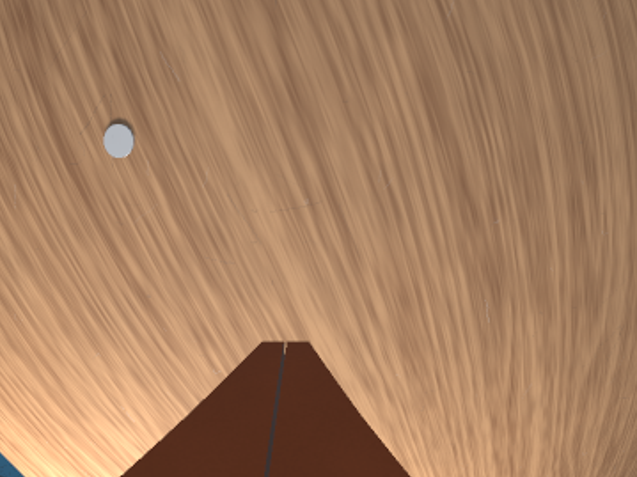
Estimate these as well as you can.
Which is nearer in depth, the point at [75, 383] or the coin @ [119, 140]?
The coin @ [119, 140]

Which of the point at [194, 84] and the point at [495, 256] is at the front, depth-wise?
The point at [194, 84]

how far is it the point at [245, 57] to the coin @ [119, 140]
Approximately 0.103 m

Give me the depth of the point at [245, 57].
Approximately 0.227 m

How far does the camera sit from the point at [636, 187]?
Approximately 0.264 m

Determine the distance from the point at [149, 46] to the point at [194, 84].
Approximately 0.041 m

So is the point at [54, 84] further from the camera than 0.1 m, would you say? Reply YES or NO.
YES

